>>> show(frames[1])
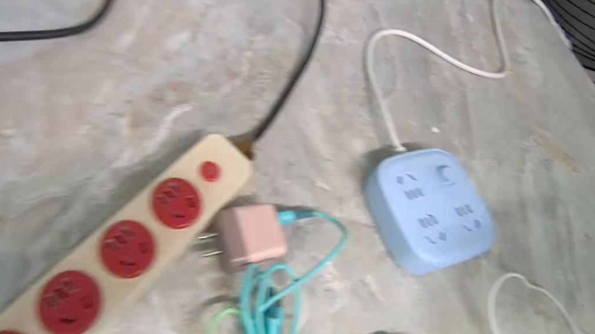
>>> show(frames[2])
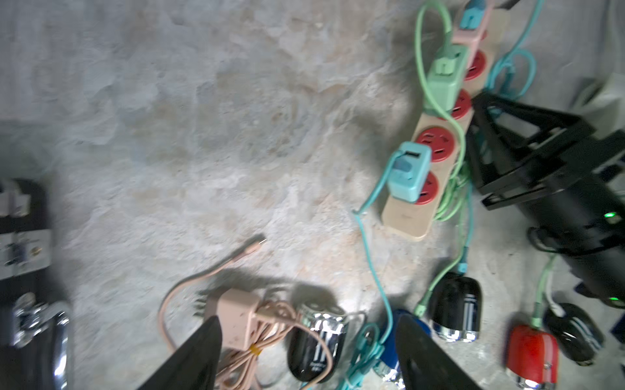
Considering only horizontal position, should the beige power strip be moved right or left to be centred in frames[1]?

Right

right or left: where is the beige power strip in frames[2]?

Right

